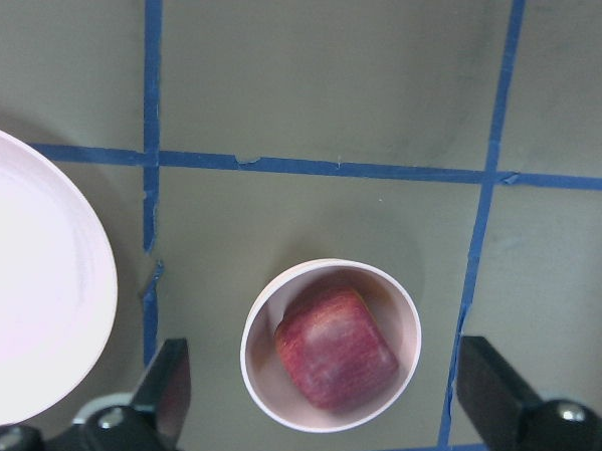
Would a 16 cm advance of the TCP along its approach vector fall short of the apple @ x=335, y=354?

No

I'm trying to aim at the apple @ x=335, y=354 — tell me the sideways and up/down shift. In cm, please.

Right: 1.4 cm and down: 5.4 cm

How do I reposition the tool tip sideways and up or down so it's aimed at the bowl @ x=270, y=386? In cm, please.

Left: 2.6 cm and down: 8.6 cm

Left or right: which way must the jaws travel to line up with the plate @ x=37, y=276?

Left

What is the forward (approach-axis) distance from the jaw tips to the bowl @ x=270, y=386? In cm, please.

13.3 cm

